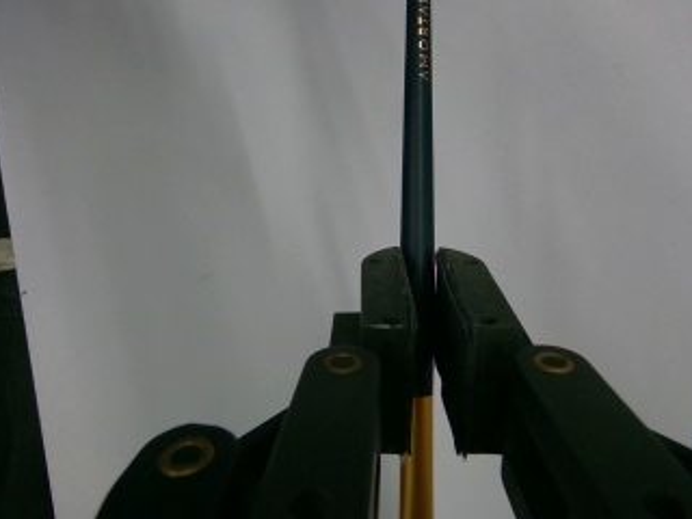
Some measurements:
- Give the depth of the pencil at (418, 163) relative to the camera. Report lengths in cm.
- 9.0 cm
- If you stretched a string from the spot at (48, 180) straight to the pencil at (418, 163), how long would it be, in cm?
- 18.4 cm
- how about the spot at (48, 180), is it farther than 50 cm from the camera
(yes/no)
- no
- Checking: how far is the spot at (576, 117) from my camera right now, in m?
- 0.209 m
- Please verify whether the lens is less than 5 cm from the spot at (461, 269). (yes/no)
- no
